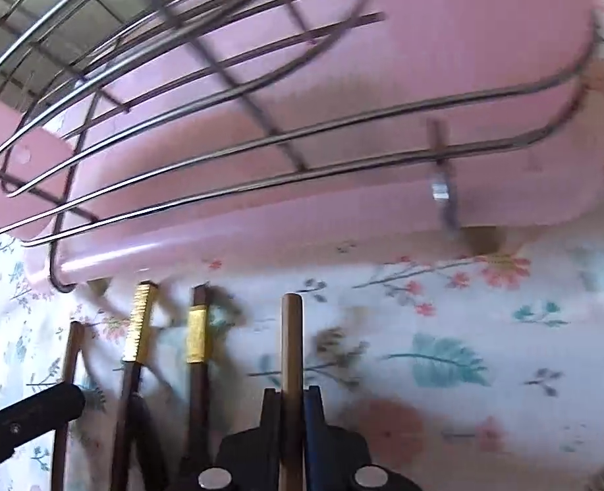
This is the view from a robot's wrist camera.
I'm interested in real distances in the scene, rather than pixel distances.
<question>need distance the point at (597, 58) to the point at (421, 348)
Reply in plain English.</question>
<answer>Around 0.144 m.</answer>
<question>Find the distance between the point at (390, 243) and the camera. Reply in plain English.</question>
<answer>It's 0.138 m away.</answer>
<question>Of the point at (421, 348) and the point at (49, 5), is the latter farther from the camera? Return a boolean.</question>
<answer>true</answer>
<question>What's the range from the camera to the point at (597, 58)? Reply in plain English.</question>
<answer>It's about 0.125 m away.</answer>
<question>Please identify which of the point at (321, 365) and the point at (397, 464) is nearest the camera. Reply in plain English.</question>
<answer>That's the point at (397, 464).</answer>
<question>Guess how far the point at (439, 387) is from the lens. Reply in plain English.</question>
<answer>It's 0.113 m away.</answer>
